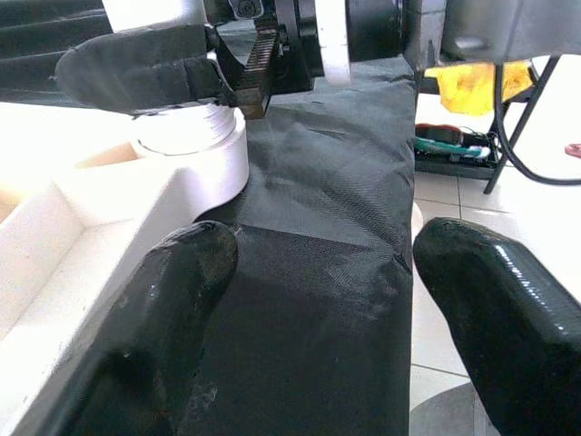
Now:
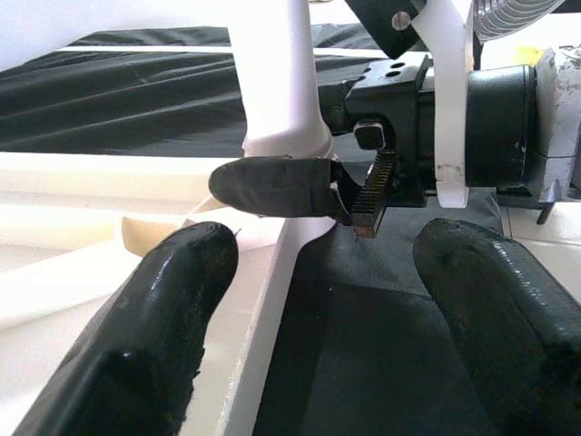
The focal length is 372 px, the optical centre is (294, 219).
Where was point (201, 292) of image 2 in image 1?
on the gripper
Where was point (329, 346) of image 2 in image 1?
hidden
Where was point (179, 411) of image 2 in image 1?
on the gripper
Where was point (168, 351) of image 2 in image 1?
on the gripper
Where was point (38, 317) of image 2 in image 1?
out of view
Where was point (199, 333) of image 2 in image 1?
on the gripper
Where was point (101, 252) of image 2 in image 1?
out of view
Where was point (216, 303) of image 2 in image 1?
on the gripper
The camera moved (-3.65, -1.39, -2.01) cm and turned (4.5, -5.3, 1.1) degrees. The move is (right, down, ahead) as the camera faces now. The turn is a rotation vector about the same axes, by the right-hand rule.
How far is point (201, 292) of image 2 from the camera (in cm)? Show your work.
In image 1: it moves with the camera, so can't triangulate
Estimated depth ≈ 7.3 cm
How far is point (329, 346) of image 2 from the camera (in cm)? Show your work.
In image 1: hidden, so can't triangulate
Estimated depth ≈ 16.5 cm
